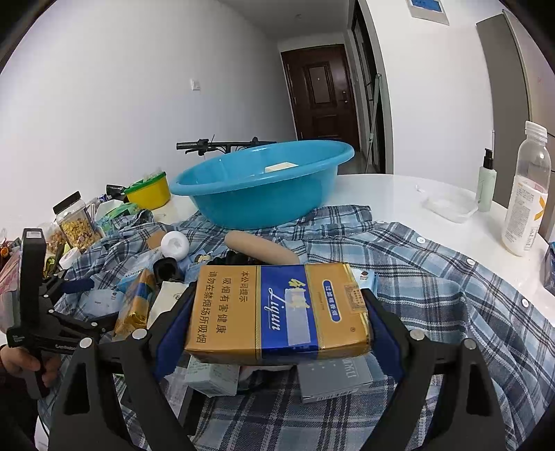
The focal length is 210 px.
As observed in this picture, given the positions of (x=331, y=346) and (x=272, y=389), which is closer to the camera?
(x=331, y=346)

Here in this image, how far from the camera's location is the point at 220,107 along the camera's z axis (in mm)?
1477

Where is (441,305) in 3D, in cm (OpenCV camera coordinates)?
(15.2, 6.8, 14.6)

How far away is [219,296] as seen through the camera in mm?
97

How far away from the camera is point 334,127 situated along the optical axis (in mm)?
3629

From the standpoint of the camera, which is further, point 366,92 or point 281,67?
point 281,67

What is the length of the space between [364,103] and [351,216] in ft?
10.187

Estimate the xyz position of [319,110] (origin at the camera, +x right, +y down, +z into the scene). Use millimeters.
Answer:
(813, -2291, 3524)

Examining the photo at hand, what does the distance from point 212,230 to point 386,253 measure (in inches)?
11.00

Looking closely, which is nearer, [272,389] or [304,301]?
[304,301]

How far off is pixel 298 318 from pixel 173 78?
1445 mm

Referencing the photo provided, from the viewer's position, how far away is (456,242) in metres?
0.218

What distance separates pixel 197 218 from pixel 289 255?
294mm

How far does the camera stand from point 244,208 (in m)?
0.292

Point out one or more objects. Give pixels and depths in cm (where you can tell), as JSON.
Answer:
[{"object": "blue basin", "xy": [260, 194], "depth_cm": 27.4}, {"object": "clear plastic lid", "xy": [451, 205]}, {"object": "green spray bottle", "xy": [486, 184]}, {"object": "cream box", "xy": [281, 167]}, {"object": "tall drink bottle", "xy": [527, 194]}, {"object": "gold-and-blue cigarette carton", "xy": [278, 312], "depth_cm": 9.2}]

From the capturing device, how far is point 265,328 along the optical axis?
85mm

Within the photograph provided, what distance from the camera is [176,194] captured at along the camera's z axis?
285 millimetres

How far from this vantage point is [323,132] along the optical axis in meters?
3.754
